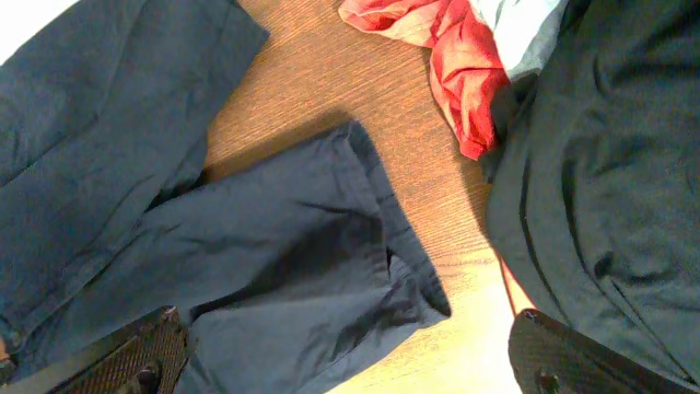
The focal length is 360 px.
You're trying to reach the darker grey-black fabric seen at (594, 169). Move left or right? Right for the darker grey-black fabric seen at (594, 169).
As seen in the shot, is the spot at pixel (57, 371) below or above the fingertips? In the shot, the spot at pixel (57, 371) is below the fingertips.
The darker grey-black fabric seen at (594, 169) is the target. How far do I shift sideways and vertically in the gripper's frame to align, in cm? To center the darker grey-black fabric seen at (594, 169) on the tool axis, the gripper moves 19.2 cm to the right and 2.4 cm down.
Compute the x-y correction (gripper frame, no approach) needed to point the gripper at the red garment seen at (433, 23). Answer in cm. In the gripper's own frame, pointing the fingers straight at the red garment seen at (433, 23) calls for a shift of 7.4 cm to the right and 8.0 cm up.
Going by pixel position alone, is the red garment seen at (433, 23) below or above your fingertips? The red garment seen at (433, 23) appears above the fingertips in the camera image.
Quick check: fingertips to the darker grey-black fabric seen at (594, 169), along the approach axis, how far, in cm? Approx. 18.8 cm.
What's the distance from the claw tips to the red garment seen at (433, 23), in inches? Around 11.5 in to the red garment seen at (433, 23).
